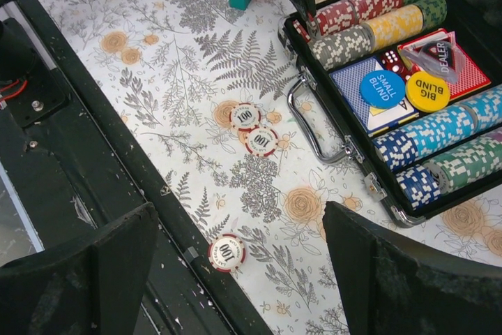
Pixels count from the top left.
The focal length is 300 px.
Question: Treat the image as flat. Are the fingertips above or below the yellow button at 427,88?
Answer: below

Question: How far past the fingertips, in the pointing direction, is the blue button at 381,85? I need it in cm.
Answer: 21.6 cm

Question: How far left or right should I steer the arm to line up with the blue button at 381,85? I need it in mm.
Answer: 162 mm to the right

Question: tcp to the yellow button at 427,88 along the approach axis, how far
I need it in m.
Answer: 0.206 m

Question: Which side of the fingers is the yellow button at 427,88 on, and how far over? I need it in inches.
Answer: 8.2 in to the right

